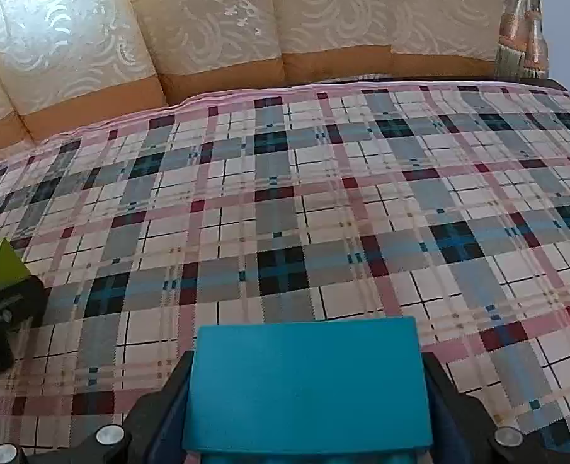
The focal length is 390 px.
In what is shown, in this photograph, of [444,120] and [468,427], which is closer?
[468,427]

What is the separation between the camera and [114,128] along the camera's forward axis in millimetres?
291

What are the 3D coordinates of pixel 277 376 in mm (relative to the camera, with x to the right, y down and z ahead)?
(-2, 37, 95)

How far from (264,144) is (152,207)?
0.272 feet

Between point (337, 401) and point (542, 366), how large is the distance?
9.4 cm

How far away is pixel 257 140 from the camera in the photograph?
25.1cm

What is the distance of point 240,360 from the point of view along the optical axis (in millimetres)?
99

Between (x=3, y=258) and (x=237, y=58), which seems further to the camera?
(x=237, y=58)

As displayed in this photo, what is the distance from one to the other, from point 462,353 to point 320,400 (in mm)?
72

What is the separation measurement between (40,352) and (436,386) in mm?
166

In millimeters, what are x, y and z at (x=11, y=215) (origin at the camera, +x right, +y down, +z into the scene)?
(-199, -15, 230)

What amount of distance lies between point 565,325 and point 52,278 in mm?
252

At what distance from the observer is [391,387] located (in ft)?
0.292

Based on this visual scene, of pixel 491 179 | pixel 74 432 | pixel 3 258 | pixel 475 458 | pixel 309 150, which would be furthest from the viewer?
pixel 309 150

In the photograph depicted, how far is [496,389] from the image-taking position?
4.64 inches

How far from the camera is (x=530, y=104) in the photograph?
0.894 ft

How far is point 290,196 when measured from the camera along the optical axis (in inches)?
8.11

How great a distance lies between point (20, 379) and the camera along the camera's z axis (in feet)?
0.452

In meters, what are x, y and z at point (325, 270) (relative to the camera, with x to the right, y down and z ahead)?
(0.018, 0.017, 0.168)

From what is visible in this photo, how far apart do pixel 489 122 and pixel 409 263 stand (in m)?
0.159

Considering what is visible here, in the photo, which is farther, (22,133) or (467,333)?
(22,133)

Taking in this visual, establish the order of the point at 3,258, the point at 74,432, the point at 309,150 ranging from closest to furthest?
the point at 74,432 < the point at 3,258 < the point at 309,150

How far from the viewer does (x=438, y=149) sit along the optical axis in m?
0.227
